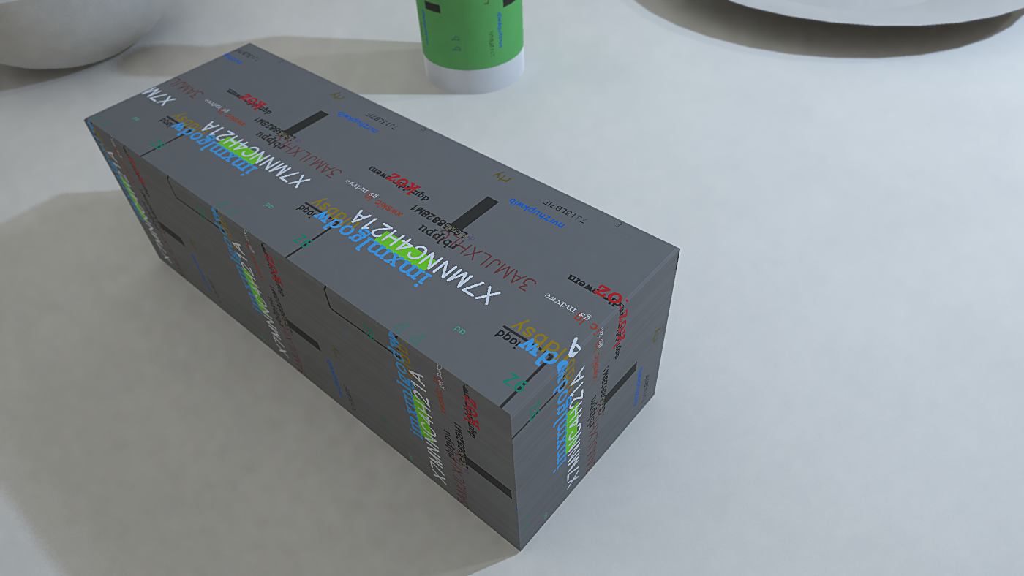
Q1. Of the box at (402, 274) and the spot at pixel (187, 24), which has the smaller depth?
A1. The box at (402, 274)

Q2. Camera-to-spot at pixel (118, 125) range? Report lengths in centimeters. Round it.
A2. 26 cm

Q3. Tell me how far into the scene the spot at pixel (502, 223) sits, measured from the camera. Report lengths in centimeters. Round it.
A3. 21 cm

